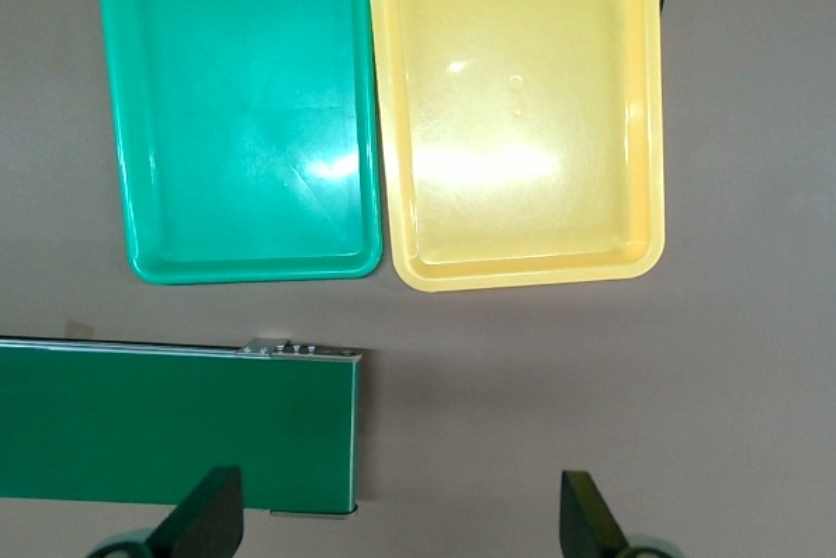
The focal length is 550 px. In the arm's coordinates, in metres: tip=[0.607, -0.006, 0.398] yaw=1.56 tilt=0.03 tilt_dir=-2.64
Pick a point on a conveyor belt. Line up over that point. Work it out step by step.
Conveyor belt: pixel (159, 416)
Where the gripper would land: (433, 308)
Error right in the picture ≈ -0.257 m
Error up in the picture ≈ -0.090 m
Picture right, in the arm's axes = (cos(yaw), sin(yaw)) = (cos(1.56), sin(1.56)) = (0.011, 1.000)
Picture up, in the arm's axes = (-sin(yaw), cos(yaw)) = (-1.000, 0.011)
Move = error right × picture right + error up × picture up = -0.257 × (0.011, 1.000) + (-0.090) × (-1.000, 0.011) = (0.087, -0.258) m
New position = tip + move = (0.607, -0.006) + (0.087, -0.258) = (0.694, -0.264) m
Distance to move = √(0.087² + (-0.258)²) = 0.272 m
Already lined up (within 0.02 m)? 0.272 ≥ 0.02, so no
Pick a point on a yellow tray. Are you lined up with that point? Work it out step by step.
Yellow tray: pixel (516, 115)
Where the gripper would land: (433, 308)
Error right in the picture ≈ 0.086 m
Error up in the picture ≈ 0.193 m
Picture right, in the arm's axes = (cos(yaw), sin(yaw)) = (cos(1.56), sin(1.56)) = (0.011, 1.000)
Picture up, in the arm's axes = (-sin(yaw), cos(yaw)) = (-1.000, 0.011)
Move = error right × picture right + error up × picture up = 0.086 × (0.011, 1.000) + 0.193 × (-1.000, 0.011) = (-0.192, 0.088) m
New position = tip + move = (0.607, -0.006) + (-0.192, 0.088) = (0.415, 0.082) m
Distance to move = √((-0.192)² + 0.088²) = 0.211 m
Lined up (within 0.02 m)? 0.211 ≥ 0.02, so no
